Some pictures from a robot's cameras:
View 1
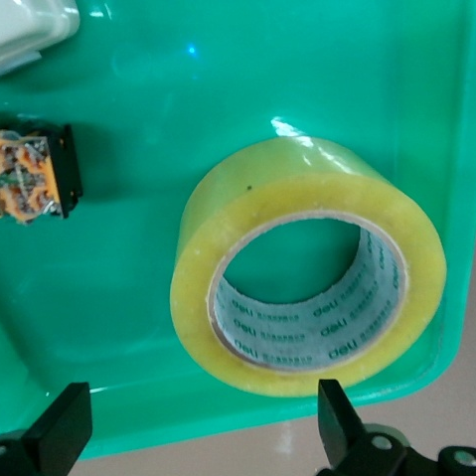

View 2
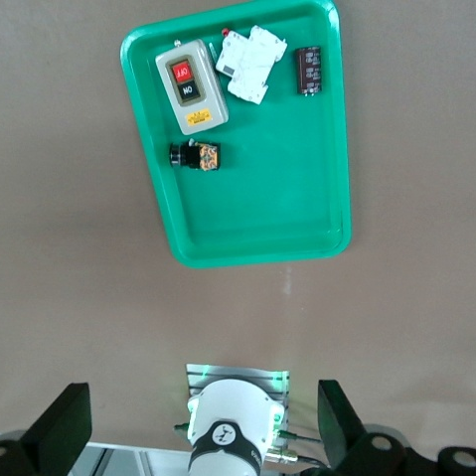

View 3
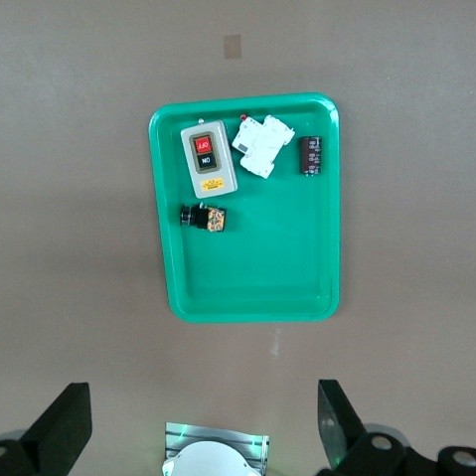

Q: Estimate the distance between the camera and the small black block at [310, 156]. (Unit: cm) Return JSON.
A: {"result_cm": 52.8}
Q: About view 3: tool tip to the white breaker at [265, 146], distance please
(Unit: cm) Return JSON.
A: {"result_cm": 41.3}
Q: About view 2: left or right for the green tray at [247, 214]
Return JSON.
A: {"result": "right"}
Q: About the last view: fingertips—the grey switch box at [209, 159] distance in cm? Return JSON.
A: {"result_cm": 39.7}
